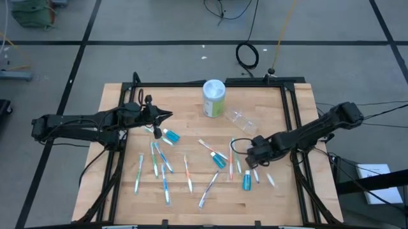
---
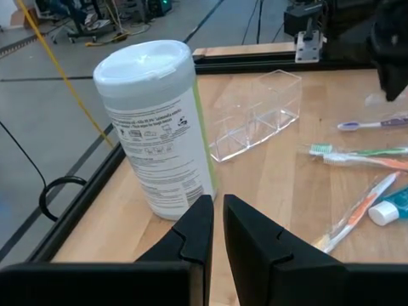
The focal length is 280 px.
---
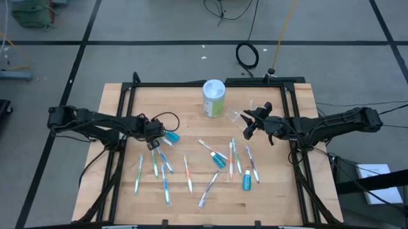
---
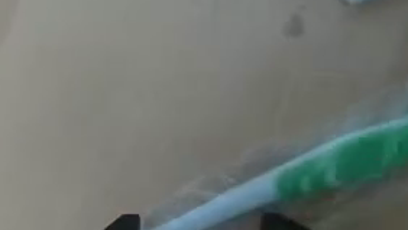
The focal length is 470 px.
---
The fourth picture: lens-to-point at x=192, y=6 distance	11.3 cm
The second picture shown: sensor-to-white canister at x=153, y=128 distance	27.8 cm
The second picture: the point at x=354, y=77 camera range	58.5 cm
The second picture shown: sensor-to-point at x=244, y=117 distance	54.1 cm
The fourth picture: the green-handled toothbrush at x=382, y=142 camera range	10.0 cm
